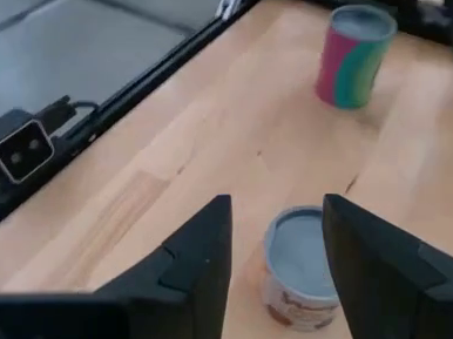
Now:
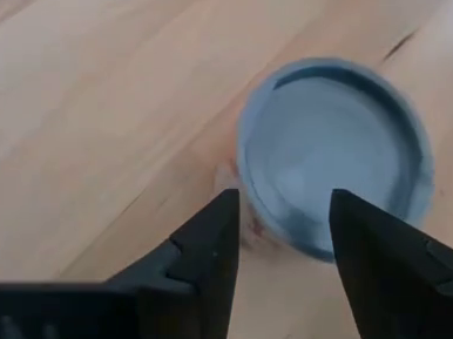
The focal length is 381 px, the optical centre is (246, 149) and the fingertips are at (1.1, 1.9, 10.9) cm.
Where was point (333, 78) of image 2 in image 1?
[311, 215]
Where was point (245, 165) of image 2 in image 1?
[272, 264]
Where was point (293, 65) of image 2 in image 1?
[286, 211]
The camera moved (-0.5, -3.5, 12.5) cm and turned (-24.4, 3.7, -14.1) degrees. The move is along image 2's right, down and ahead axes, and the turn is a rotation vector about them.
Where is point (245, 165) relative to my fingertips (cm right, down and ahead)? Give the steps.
Same point in image 1: (272, 264)
Lens distortion: small
Without the rotation = (272, 264) rotated by (24.4, -3.7, 14.1) degrees = (239, 99)
Parallax in y = 99 − 165 = -66 px
Pixels from centre = 99 − 149 = -50 px
Depth = (focal length × move down − pixels from centre × move ahead) ÷ parallax = (381 × (-3.5) − (-50) × 12.5) ÷ (-66) = (-1333.5 − (-625)) ÷ (-66) = -708.5 ÷ (-66) = 10.7 cm
Right of the camera = (x − centre x) × depth ÷ focal length = (245 − 246) × 10.7 ÷ 381 = 0.0 cm
Down from the camera = (y − centre y) × depth ÷ focal length = (165 − 149) × 10.7 ÷ 381 = 0.4 cm
Offset = (right, down, depth) − fingertips = (0.0, 0.4, 10.7) − (1.1, 1.9, 10.9) = (-1.1, -1.5, -0.2) cm
Between the fingers? maybe
